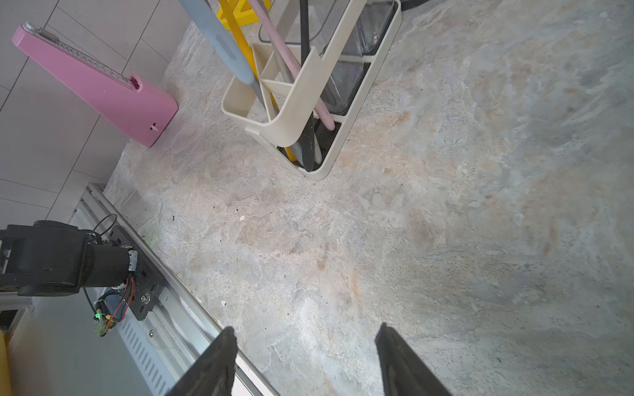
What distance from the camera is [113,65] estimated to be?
1.723 feet

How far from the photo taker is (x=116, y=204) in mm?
498

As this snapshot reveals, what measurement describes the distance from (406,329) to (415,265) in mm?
56

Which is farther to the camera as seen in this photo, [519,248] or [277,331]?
[277,331]

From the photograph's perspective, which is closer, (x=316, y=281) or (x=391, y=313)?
(x=391, y=313)

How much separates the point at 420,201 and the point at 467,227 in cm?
4.6

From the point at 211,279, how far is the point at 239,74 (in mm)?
261

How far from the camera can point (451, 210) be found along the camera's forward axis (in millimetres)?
216

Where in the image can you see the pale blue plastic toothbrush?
(220, 45)

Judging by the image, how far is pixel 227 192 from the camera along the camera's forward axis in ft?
1.16

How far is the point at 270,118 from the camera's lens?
0.19 m

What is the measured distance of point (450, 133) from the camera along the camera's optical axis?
0.762 feet

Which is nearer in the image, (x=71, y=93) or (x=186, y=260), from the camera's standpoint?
(x=186, y=260)

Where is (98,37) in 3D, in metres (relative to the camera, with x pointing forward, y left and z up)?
(0.491, 0.459, 0.356)

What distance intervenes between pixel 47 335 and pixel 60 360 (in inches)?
3.66

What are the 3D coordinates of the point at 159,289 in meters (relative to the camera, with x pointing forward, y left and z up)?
(0.362, 0.239, -0.121)

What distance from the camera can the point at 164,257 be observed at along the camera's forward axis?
38.6cm

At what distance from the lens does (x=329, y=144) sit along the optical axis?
273 millimetres
